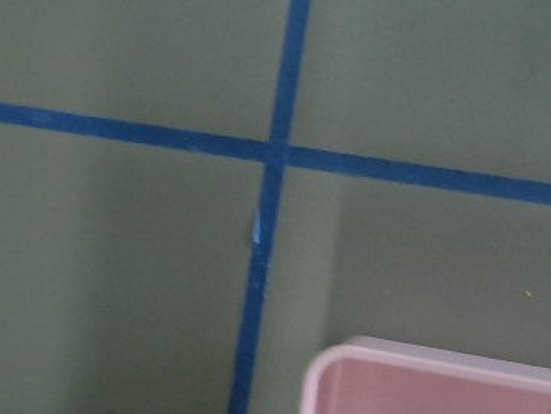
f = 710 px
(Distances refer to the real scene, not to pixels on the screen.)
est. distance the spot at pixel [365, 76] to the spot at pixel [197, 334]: 6 inches
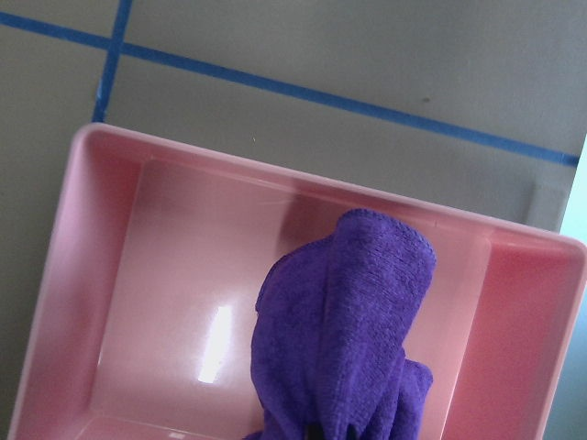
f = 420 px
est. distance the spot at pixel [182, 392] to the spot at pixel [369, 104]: 12 inches
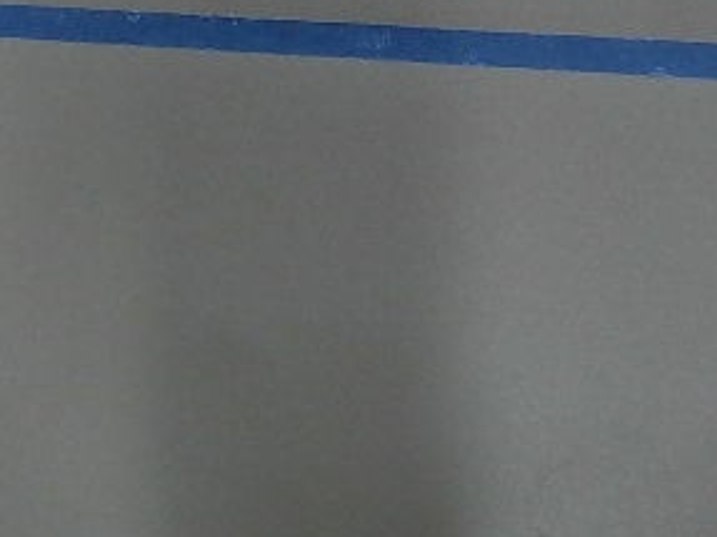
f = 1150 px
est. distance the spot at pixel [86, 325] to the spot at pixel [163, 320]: 1 inch
